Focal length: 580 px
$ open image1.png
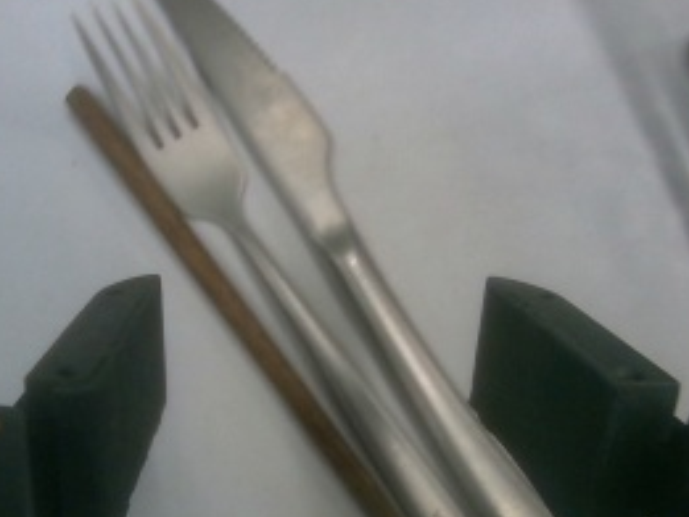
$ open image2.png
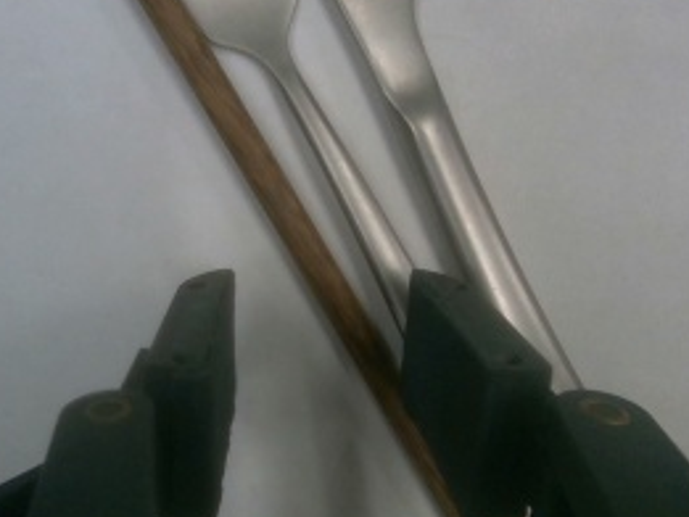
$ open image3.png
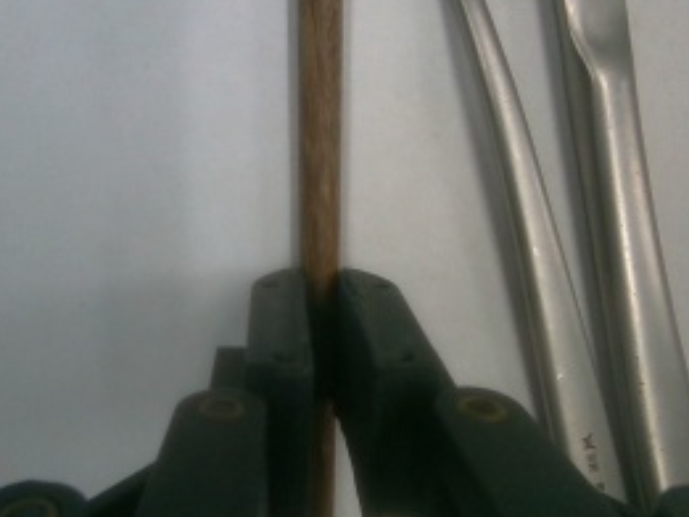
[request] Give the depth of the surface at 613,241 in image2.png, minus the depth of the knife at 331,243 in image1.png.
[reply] -3.1 cm
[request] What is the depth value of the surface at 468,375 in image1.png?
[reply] approximately 15.7 cm
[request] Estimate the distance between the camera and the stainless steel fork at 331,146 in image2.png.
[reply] approximately 11.7 cm
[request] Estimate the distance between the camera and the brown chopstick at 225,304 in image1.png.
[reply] approximately 15.0 cm
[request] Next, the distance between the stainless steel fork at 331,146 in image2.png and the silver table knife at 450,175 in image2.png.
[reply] approximately 2.5 cm
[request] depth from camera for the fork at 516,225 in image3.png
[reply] approximately 11.3 cm
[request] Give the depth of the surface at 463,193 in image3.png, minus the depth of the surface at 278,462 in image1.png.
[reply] -3.4 cm
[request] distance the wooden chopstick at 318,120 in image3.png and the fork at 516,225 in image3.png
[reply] approximately 4.2 cm
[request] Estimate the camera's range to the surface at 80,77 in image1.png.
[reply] approximately 16.2 cm
